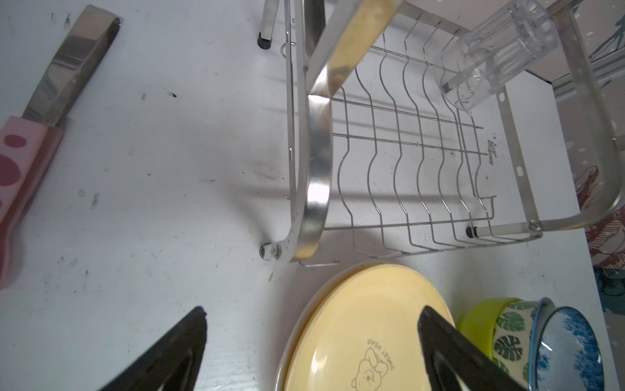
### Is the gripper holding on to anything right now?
No, its dark fingers are open and nothing is gripped between them.

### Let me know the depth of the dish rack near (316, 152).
About 9.6 centimeters

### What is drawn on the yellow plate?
It has a simple line drawing of a cartoon animal with rounded ears, like a bear.

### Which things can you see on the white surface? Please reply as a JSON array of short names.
["metal dish rack", "clear glass", "yellow plate", "stacked bowls or cups", "pink-handled utensil"]

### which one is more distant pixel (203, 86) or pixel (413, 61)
Pixel (413, 61)

